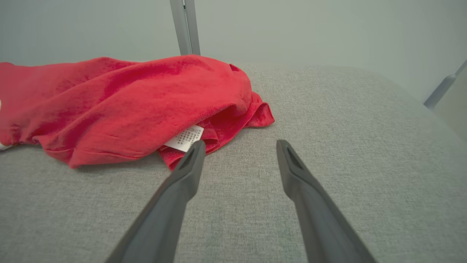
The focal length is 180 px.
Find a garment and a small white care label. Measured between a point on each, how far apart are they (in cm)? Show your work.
Garment: at (101, 108), depth: about 14.9 cm
Small white care label: at (180, 143), depth: about 16.2 cm
Offset across the image: about 7.1 cm
Depth offset = 16.2 - 14.9 = 1.3 cm
Total distance = sqrt(offset across the image^2 + depth offset^2) = sqrt(7.1^2 + 1.3^2) = 7.2 cm
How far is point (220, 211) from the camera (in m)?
0.146
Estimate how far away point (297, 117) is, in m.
0.229
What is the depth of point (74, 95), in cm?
15.2
